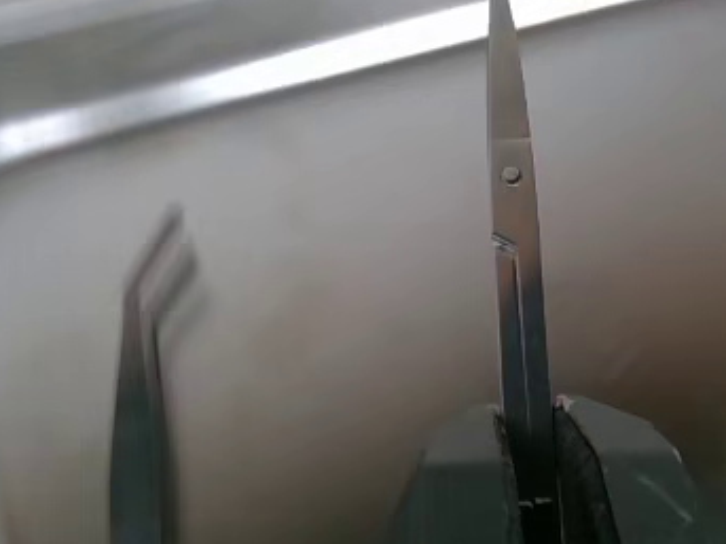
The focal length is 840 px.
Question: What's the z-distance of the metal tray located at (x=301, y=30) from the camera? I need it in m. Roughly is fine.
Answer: 0.22 m

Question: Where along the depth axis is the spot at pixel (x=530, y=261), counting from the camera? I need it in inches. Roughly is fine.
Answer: 4 in

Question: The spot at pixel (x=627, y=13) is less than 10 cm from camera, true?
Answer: no

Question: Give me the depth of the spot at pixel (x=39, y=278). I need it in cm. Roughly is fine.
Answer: 20 cm

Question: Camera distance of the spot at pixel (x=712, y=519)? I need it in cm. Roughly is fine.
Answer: 7 cm

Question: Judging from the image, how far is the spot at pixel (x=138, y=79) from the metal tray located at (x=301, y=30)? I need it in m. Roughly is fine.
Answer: 0.04 m

